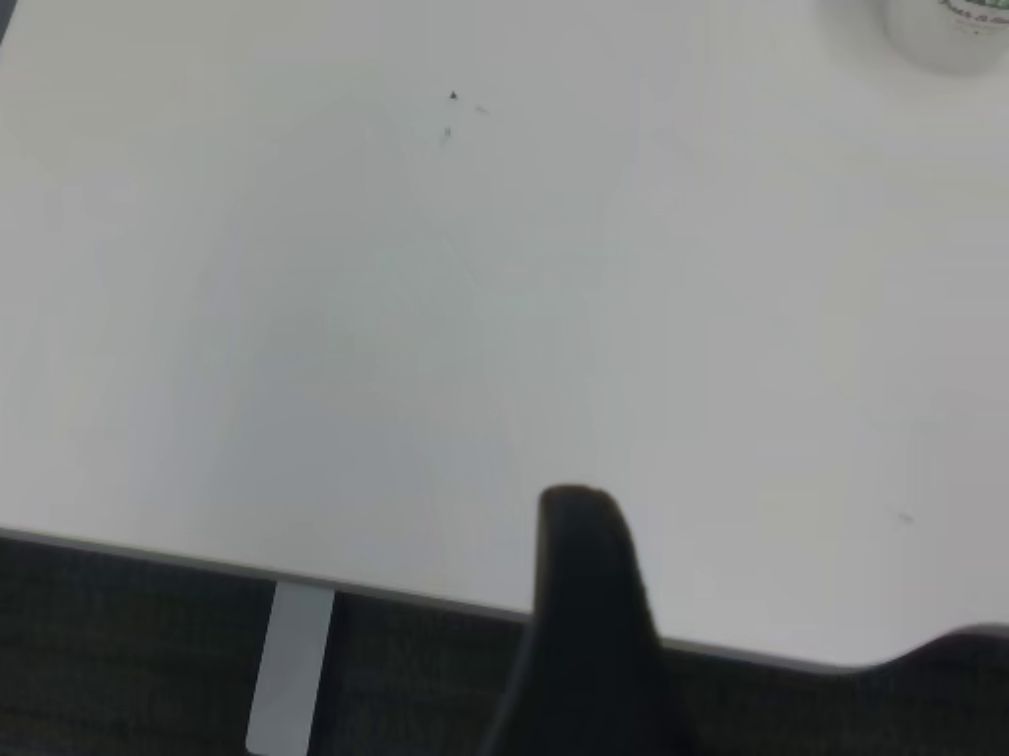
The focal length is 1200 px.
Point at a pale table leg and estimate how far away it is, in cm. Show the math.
Pixel: (282, 717)
Edges: (260, 666), (318, 677)
Apparent span = sqrt((318 - 260)^2 + (677 - 666)^2) = 59 px
Real span: about 5.8 cm
Depth = focal length * real span / apparent span = 1200 * 5.8 / 59 = 118.0 cm
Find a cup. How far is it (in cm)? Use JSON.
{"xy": [950, 2], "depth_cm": 53.7}
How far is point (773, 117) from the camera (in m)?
0.566
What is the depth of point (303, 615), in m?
1.204
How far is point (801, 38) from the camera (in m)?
0.586
